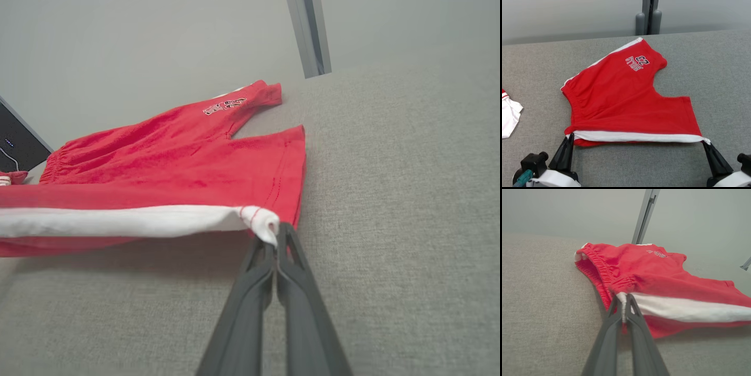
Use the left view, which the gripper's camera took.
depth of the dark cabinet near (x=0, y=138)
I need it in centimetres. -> around 152.6 centimetres
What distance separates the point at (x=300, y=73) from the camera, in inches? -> around 25.5 inches
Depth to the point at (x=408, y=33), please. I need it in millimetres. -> around 546 millimetres
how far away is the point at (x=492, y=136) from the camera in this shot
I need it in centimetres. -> around 16.7 centimetres
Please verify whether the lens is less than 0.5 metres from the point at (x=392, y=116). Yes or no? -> yes
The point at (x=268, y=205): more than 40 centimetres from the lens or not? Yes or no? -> no
